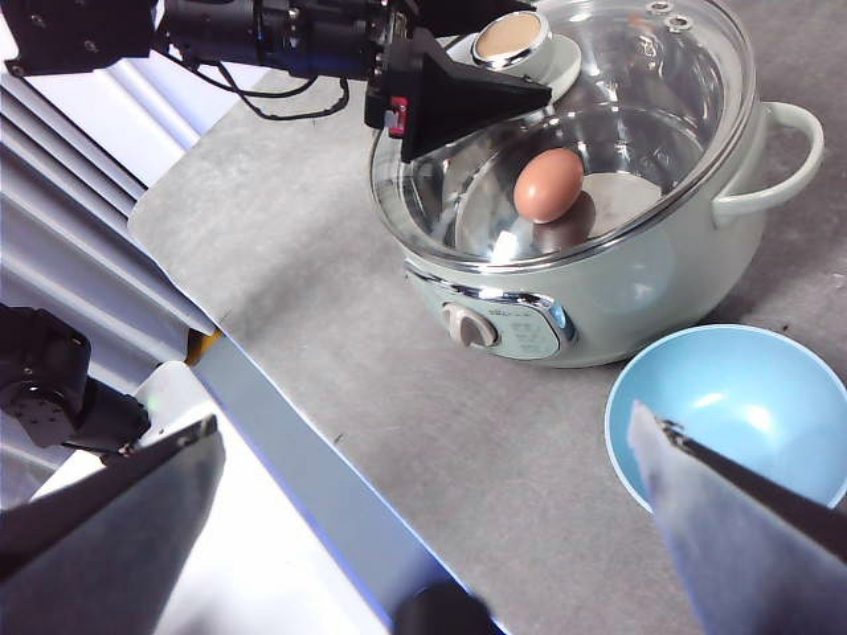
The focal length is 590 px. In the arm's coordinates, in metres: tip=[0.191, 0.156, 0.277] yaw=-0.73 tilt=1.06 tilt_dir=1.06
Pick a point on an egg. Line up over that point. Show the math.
Egg: pixel (549, 183)
Spot straight below the gripper: below the image
Error right in the image ~ 0.020 m
Error up in the image ~ 0.263 m
Image right, in the arm's axes = (cos(yaw), sin(yaw)) = (cos(-0.73), sin(-0.73)) = (0.745, -0.667)
Image up, in the arm's axes = (-sin(yaw), cos(yaw)) = (0.667, 0.745)
Move = error right * image right + error up * image up = 0.020 * (0.745, -0.667) + 0.263 * (0.667, 0.745) = (0.190, 0.183) m
New position = tip + move = (0.191, 0.156) + (0.190, 0.183) = (0.381, 0.339) m
Length of the move = sqrt(0.190**2 + 0.183**2) = 0.264 m
Lined up before moving (within 0.02 m)? 0.264 >= 0.02, so no
